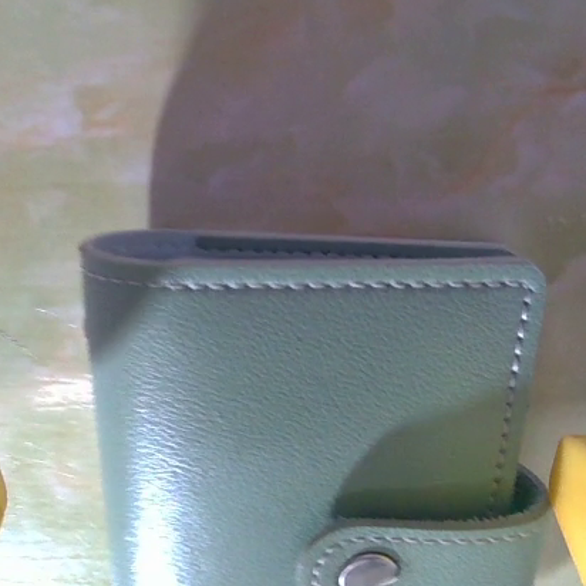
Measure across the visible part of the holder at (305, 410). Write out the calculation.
Real span ≈ 6.3 cm
Edge pixels: (97, 412), (525, 412)
Span in the image = 525 − 97 = 428 px
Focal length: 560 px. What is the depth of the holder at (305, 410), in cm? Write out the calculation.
Depth = focal length × real span ÷ span in the image = 560 × 6.3 ÷ 428 = 8.2 cm
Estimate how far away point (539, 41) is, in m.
0.089
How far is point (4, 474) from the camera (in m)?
0.122
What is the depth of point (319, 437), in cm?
7.8
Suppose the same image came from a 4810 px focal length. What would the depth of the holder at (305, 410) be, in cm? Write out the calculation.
Depth = focal length × real span ÷ span in the image = 4810 × 6.3 ÷ 428 = 70.8 cm
